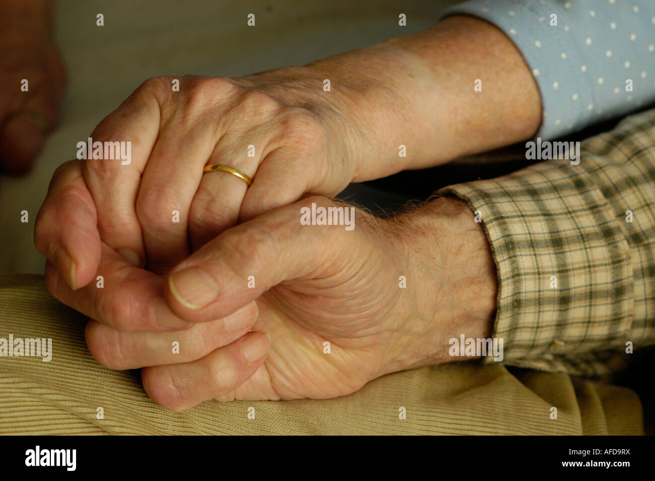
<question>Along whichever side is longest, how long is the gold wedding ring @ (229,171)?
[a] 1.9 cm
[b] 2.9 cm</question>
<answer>[a]</answer>
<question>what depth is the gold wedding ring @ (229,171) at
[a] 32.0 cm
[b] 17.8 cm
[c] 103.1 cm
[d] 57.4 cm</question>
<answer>[a]</answer>
